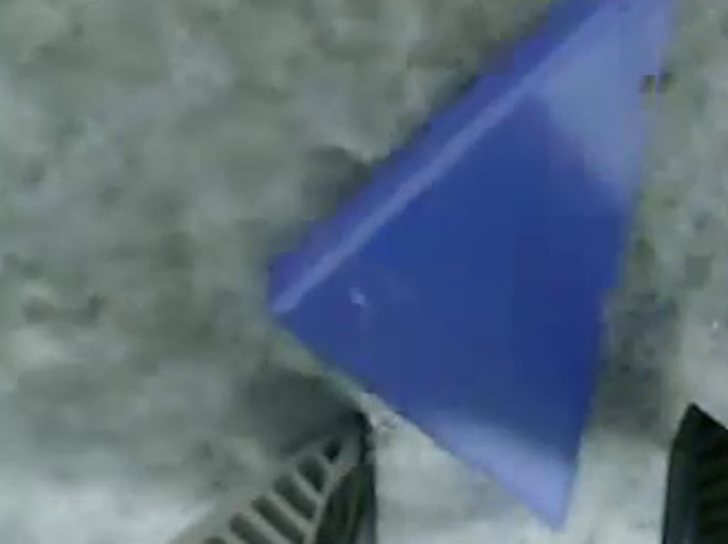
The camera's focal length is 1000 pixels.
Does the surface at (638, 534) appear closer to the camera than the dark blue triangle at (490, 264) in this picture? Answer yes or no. no
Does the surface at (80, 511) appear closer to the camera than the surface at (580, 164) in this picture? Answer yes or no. no
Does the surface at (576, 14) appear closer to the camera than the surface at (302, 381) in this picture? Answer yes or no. yes
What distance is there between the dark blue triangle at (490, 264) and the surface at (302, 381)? 2.9 centimeters
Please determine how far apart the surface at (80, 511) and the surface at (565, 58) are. 7.8 centimeters
